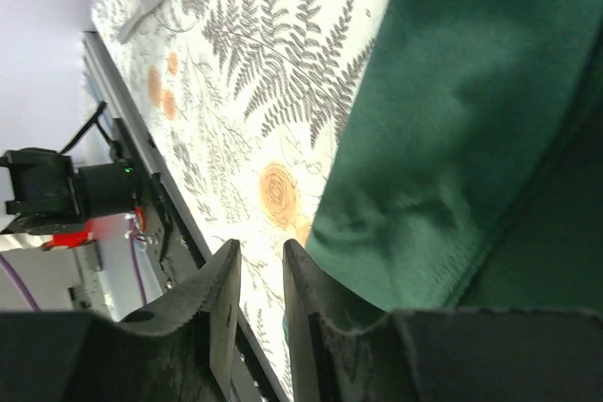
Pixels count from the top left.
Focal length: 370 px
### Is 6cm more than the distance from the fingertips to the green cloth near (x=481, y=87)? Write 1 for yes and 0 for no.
0

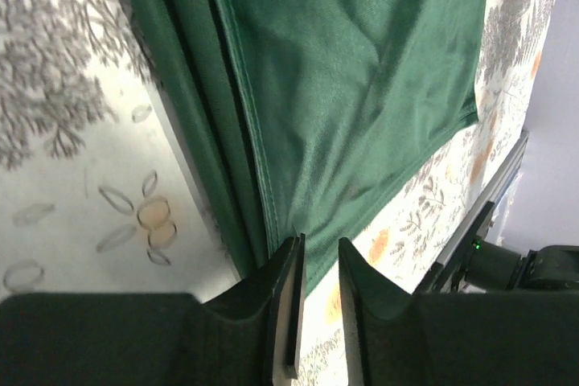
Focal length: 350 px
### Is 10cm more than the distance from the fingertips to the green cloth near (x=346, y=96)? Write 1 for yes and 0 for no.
1

